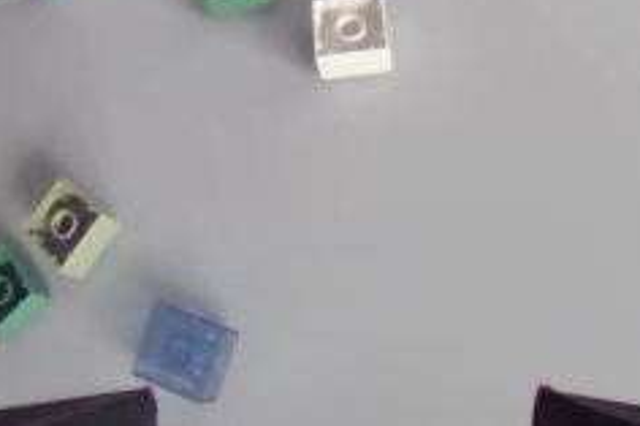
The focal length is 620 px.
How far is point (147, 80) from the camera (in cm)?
28.5
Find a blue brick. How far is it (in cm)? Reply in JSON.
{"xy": [188, 348], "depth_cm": 23.0}
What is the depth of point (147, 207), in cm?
26.9
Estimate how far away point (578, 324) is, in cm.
23.6
